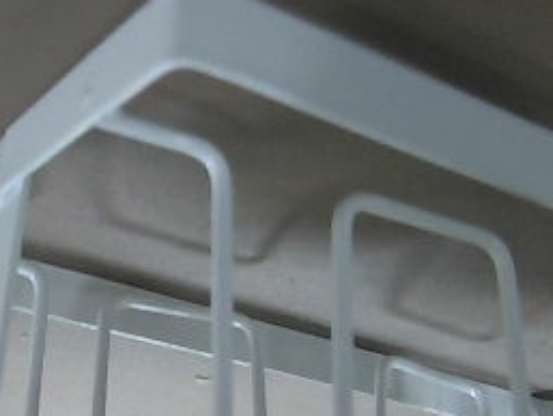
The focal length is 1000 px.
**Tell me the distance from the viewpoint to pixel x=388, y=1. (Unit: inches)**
6.0in

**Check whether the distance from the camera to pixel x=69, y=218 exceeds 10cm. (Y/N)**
Y

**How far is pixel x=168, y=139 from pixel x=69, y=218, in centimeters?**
7.0cm

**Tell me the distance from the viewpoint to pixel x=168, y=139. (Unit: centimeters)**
16.9cm

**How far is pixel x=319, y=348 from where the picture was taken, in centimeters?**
30.3cm

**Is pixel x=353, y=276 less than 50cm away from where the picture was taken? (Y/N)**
Y

